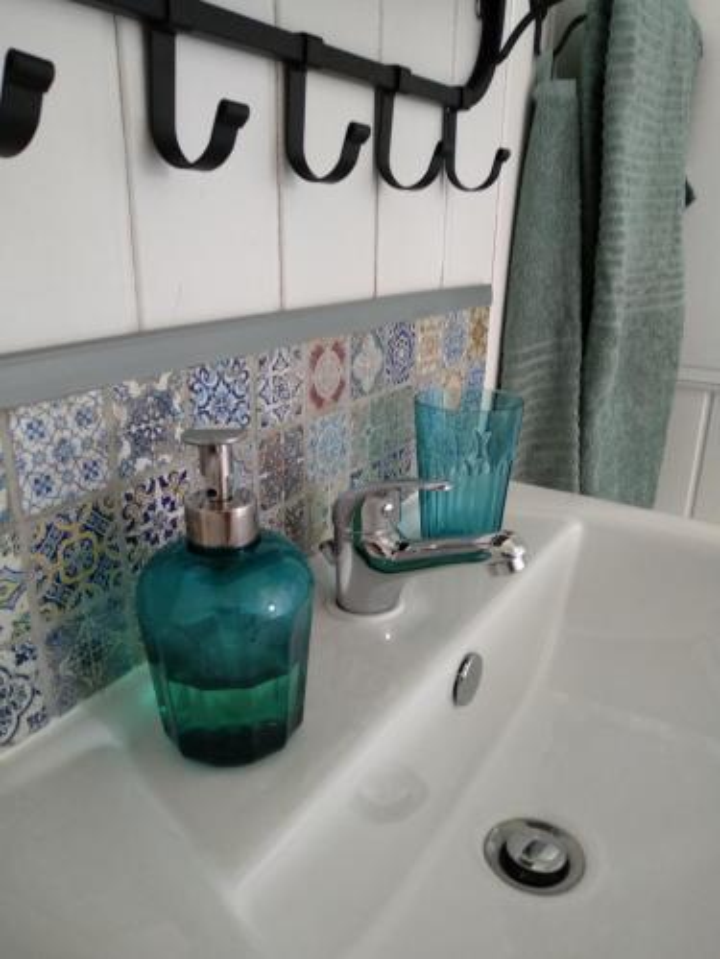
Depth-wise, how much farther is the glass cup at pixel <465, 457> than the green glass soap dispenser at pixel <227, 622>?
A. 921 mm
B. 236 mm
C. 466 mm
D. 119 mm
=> B. 236 mm
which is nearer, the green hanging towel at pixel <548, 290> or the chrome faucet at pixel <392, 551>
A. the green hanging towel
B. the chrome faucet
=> B. the chrome faucet
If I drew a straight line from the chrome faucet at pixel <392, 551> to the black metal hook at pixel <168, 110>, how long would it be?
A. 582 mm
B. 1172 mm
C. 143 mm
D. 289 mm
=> D. 289 mm
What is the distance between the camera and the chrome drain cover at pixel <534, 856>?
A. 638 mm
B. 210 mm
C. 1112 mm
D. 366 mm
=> A. 638 mm
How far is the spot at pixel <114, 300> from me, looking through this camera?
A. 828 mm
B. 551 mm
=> B. 551 mm
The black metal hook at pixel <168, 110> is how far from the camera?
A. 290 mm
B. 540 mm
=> B. 540 mm
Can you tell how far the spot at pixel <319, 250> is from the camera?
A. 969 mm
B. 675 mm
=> B. 675 mm
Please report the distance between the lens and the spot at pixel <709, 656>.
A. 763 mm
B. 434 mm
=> A. 763 mm
